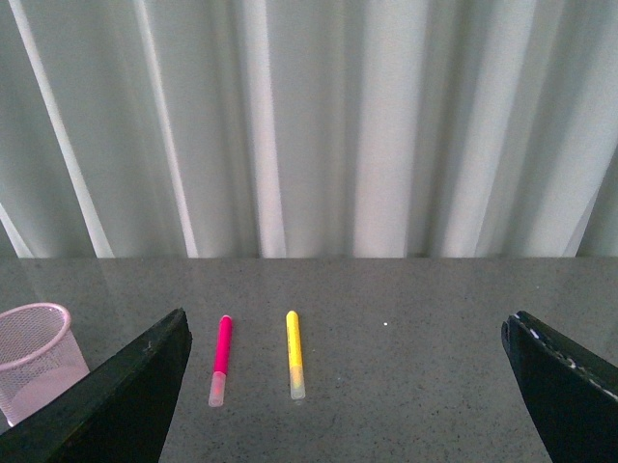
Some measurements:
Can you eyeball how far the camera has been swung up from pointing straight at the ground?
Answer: 62 degrees
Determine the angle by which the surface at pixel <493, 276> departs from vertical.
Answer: 90 degrees
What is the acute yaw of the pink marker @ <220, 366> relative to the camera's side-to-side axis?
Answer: 85 degrees
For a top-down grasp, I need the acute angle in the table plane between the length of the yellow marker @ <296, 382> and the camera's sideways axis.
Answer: 86 degrees
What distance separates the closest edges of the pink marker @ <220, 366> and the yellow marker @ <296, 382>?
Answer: 7.1 cm
